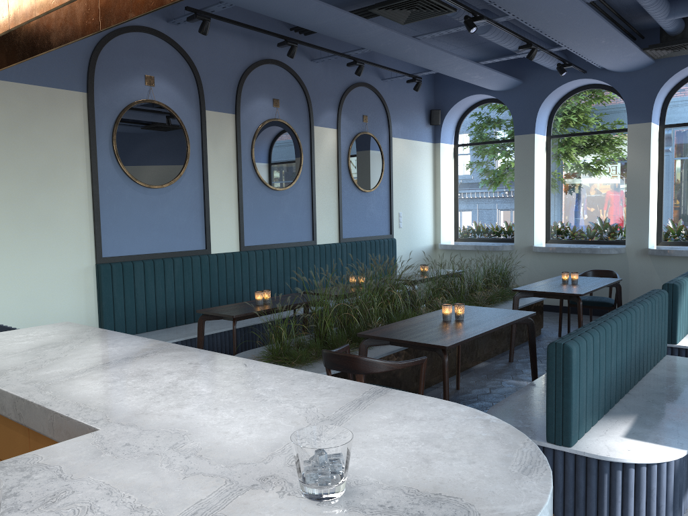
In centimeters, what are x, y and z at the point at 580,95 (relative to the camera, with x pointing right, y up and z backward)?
(356, 245, -898)

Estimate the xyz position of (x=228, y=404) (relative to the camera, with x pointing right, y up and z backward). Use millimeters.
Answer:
(-299, -379, -1545)

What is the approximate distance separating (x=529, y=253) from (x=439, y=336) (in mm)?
5712

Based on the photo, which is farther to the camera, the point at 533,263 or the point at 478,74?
the point at 533,263

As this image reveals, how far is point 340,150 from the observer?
8.06 m

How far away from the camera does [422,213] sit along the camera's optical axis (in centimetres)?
982

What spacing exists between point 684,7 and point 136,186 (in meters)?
5.93

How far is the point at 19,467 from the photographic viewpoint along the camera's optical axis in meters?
1.18

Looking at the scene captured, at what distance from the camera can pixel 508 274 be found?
7.30 m

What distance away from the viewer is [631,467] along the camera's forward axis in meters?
2.71

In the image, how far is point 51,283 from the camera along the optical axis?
5119mm

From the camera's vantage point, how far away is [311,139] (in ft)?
24.9

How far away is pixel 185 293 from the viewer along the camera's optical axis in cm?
611

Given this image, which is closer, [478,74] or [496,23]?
[496,23]

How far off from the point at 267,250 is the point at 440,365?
2610mm

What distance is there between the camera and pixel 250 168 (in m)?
6.85

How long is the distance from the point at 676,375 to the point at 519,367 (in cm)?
203

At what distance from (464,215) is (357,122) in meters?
2.97

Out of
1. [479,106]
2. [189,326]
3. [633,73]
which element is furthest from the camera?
[479,106]

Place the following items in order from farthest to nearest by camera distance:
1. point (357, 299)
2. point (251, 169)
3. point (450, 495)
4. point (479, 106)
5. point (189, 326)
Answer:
point (479, 106) → point (251, 169) → point (189, 326) → point (357, 299) → point (450, 495)

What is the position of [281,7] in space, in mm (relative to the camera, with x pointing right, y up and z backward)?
(-548, 2213, -5254)

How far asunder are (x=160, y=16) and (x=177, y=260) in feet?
7.89

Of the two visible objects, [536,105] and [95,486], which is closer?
[95,486]
